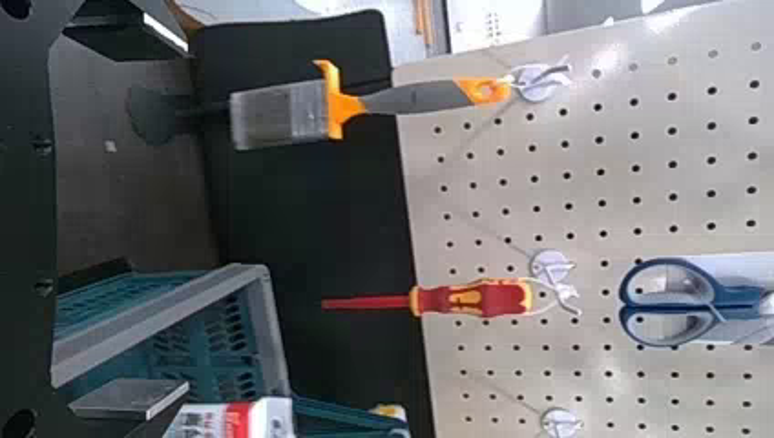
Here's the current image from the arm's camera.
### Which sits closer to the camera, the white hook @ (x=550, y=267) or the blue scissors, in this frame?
The blue scissors.

